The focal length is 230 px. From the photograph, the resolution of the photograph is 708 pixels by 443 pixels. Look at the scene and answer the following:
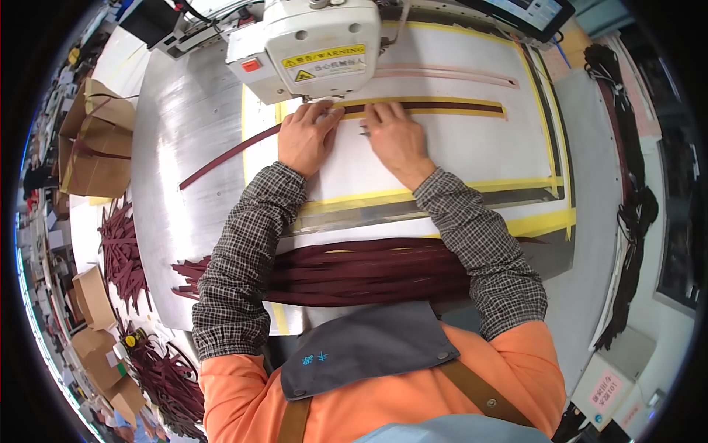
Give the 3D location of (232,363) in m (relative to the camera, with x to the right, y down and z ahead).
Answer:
(-0.164, 0.166, 0.214)

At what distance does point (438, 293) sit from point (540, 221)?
307 millimetres

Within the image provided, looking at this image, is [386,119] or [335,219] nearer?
[386,119]

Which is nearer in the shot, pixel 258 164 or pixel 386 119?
pixel 386 119

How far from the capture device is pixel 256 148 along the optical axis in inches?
15.06

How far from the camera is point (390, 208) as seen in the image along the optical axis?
419 millimetres

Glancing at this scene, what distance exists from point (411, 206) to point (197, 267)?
18.16 inches

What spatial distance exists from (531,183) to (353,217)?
421mm

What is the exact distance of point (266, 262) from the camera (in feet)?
1.110

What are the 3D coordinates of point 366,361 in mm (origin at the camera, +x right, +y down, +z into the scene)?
(5, 162, 250)

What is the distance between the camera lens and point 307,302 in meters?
0.391

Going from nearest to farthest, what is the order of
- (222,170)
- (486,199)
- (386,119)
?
1. (386,119)
2. (222,170)
3. (486,199)

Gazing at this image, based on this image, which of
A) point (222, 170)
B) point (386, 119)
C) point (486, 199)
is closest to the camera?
point (386, 119)

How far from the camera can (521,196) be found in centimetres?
42.4

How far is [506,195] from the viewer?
42.4cm

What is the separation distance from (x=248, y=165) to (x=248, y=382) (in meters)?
0.370

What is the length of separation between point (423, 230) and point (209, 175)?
0.451m

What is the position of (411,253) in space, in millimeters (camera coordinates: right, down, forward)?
(91, 40, 410)

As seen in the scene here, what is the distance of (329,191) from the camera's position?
40.4cm

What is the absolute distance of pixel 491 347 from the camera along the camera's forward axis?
0.750 ft

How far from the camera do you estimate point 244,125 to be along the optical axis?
0.375 metres

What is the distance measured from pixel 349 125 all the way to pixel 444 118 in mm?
186
